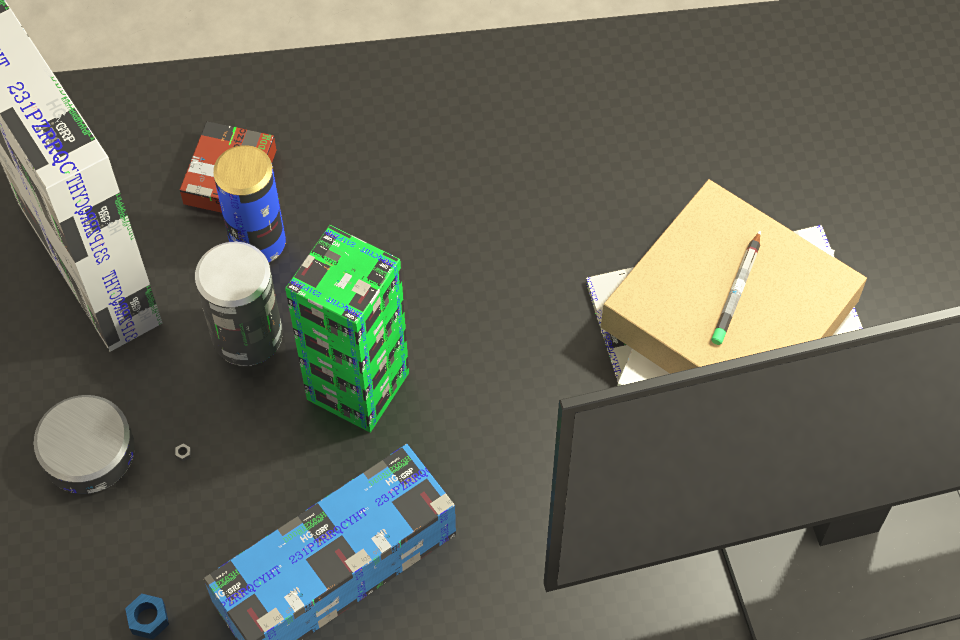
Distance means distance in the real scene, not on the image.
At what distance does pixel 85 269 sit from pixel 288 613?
34.4 centimetres

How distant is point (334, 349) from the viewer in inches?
61.03

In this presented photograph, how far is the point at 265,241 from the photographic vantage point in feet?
5.62

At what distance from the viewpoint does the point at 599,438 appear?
1.24 metres

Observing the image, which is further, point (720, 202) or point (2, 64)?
point (720, 202)

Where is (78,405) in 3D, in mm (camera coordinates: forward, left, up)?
(1643, 359, -77)

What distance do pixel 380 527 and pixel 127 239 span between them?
0.33 m

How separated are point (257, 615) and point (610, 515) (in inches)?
12.87

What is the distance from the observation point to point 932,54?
6.125ft

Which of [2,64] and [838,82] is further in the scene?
[838,82]

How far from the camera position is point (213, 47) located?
9.742ft

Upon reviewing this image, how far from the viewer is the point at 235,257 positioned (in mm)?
1615

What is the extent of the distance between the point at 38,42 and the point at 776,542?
1.80m

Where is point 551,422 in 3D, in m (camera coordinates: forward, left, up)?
(1.673, -0.065, -0.093)

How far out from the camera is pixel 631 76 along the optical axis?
1.85 meters

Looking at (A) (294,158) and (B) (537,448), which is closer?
(B) (537,448)

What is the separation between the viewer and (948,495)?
1.63 metres
